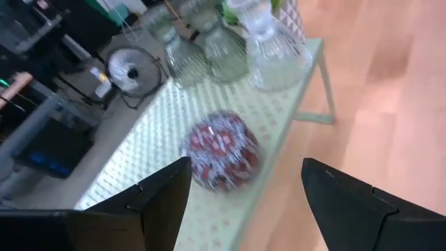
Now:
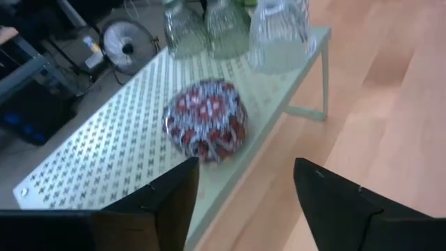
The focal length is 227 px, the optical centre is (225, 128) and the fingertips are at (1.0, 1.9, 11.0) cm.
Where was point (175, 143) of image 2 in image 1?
[196, 180]
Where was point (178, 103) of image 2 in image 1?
[192, 140]
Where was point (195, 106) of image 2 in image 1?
[207, 142]
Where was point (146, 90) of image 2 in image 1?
[159, 123]
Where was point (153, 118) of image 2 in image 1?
[170, 151]
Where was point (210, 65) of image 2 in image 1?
[214, 91]
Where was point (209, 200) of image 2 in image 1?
[234, 226]
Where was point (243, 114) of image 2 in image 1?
[253, 143]
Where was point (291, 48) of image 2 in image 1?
[287, 66]
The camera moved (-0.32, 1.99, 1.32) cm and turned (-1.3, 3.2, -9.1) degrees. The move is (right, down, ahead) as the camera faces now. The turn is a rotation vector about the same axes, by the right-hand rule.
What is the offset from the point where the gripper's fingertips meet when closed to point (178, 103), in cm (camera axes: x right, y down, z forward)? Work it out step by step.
Same point in image 1: (192, 140)
Lens distortion: small
Without the rotation = (192, 140) rotated by (1.3, -3.2, 9.1) degrees = (178, 129)
Shift in y = 129 - 103 = 26 px
Pixels from centre = 129 - 128 = 1 px
Depth = (focal length * move down - pixels from centre * move ahead) / shift = (227 * 1.99 - 1 * 1.32) / 26 = (451.73 - 1.32) / 26 = 450.41 / 26 = 17.3 cm
Right of the camera = (x - centre x) * depth / focal length = (178 - 225) * 17.3 / 227 = -3.6 cm
Down from the camera = (y - centre y) * depth / focal length = (103 - 128) * 17.3 / 227 = -1.9 cm
From the fingertips = (right, down, depth) - fingertips = (-3.6, -1.9, 17.3) - (1.0, 1.9, 11.0) = (-4.6, -3.8, 6.3) cm
Would the fingertips close on that exact spot? no
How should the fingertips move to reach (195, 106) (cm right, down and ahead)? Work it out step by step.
Same point in image 1: (207, 142)
Lens distortion: small
Without the rotation = (207, 142) rotated by (1.3, -3.2, 9.1) degrees = (193, 133)
Shift in y = 133 - 106 = 27 px
Pixels from centre = 133 - 128 = 5 px
Depth = (focal length * move down - pixels from centre * move ahead) / shift = (227 * 1.99 - 5 * 1.32) / 27 = (451.73 - 6.6) / 27 = 445.13 / 27 = 16.5 cm
Right of the camera = (x - centre x) * depth / focal length = (195 - 225) * 16.5 / 227 = -2.2 cm
Down from the camera = (y - centre y) * depth / focal length = (106 - 128) * 16.5 / 227 = -1.6 cm
From the fingertips = (right, down, depth) - fingertips = (-2.2, -1.6, 16.5) - (1.0, 1.9, 11.0) = (-3.2, -3.5, 5.5) cm
Would the fingertips close on that exact spot? no
